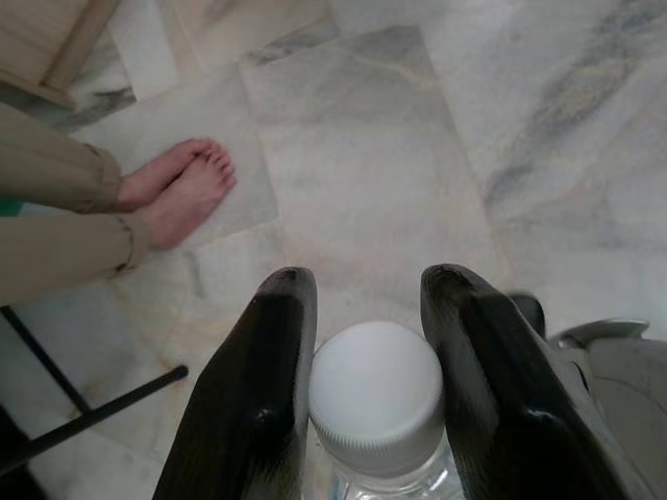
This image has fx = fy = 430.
Could you check if pixel column 332, row 79 is closer to the camera than 70 inches? Return a boolean.
true
How long would a straight line from pixel column 332, row 79 to pixel column 179, row 246 be? Round it.
Straight line: 17 inches.
Which is nearest the camera out of pixel column 454, row 92 and pixel column 346, row 353?
That's pixel column 346, row 353.
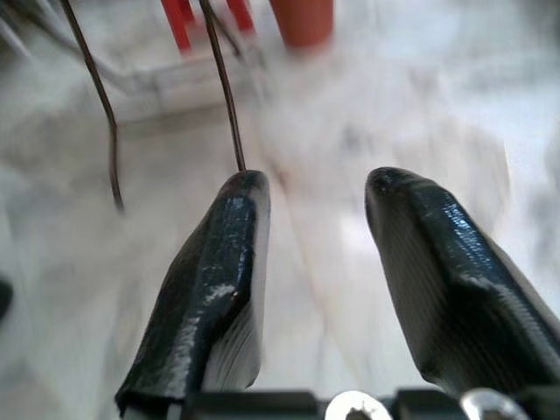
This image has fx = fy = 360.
Could you check if pixel column 212, row 243 is closer to the camera than 5 inches? Return a boolean.
true
How long would a straight line from pixel column 453, row 206 to pixel column 367, row 348 be? Round it.
Straight line: 33 inches.
Which is nearest the camera out of pixel column 437, row 257 and pixel column 534, row 257?
That's pixel column 437, row 257.
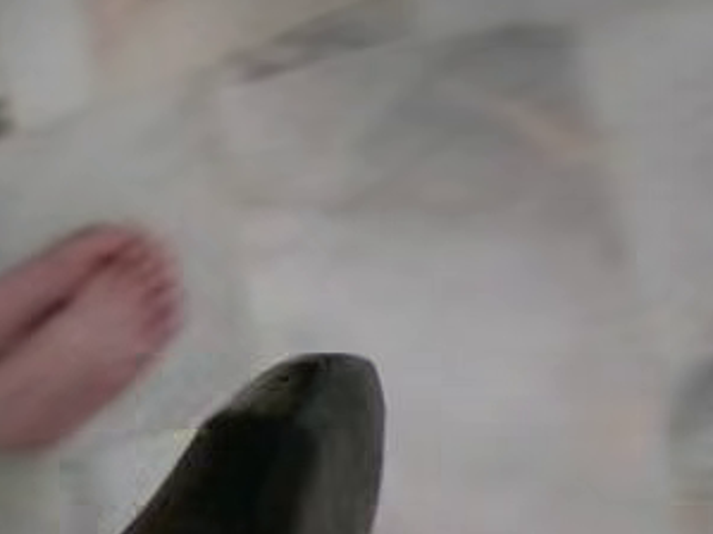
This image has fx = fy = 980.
Could you check if pixel column 521, row 134 is closer to the camera than 50 inches? Return a boolean.
true
How long would a straight line from pixel column 256, row 39 to pixel column 521, row 134 be? Round it.
Straight line: 11 inches.
Which is nearest the camera out of pixel column 664, row 265 and pixel column 370, row 70?
That's pixel column 664, row 265.
